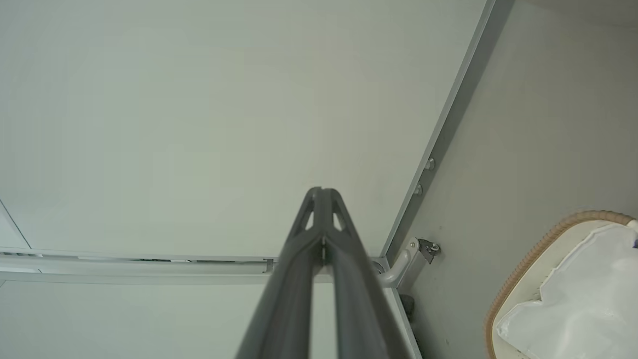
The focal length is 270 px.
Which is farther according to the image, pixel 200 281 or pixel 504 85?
pixel 200 281

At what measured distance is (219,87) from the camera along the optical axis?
589 millimetres

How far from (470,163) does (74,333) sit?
3.482 ft

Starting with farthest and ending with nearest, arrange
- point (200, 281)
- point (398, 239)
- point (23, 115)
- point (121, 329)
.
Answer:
point (398, 239), point (200, 281), point (121, 329), point (23, 115)

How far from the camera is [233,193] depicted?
75.8 cm

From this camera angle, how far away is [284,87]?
0.607 m

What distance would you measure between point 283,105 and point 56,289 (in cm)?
78.8

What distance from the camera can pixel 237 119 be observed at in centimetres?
63.6

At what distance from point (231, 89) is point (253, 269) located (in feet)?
1.879

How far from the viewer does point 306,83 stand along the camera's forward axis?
60.8 cm

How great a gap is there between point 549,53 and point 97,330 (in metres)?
1.160

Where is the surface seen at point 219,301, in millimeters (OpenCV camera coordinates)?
(-278, 342, 752)

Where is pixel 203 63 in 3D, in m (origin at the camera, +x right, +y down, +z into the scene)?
(-0.245, -0.247, 0.556)

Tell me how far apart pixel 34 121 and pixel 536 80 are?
1.077 meters

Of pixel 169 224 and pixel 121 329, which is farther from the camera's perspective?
pixel 169 224

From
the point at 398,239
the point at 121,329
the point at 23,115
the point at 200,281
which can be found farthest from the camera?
the point at 398,239

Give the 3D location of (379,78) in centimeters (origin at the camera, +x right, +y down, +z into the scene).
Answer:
(14.1, -23.4, 61.8)

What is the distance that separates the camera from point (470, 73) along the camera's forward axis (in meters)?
0.695

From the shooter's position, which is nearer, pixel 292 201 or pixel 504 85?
pixel 504 85

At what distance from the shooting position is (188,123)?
626 millimetres

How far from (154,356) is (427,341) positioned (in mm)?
740

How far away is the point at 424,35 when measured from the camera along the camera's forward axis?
574 mm

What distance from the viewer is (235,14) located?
0.515m
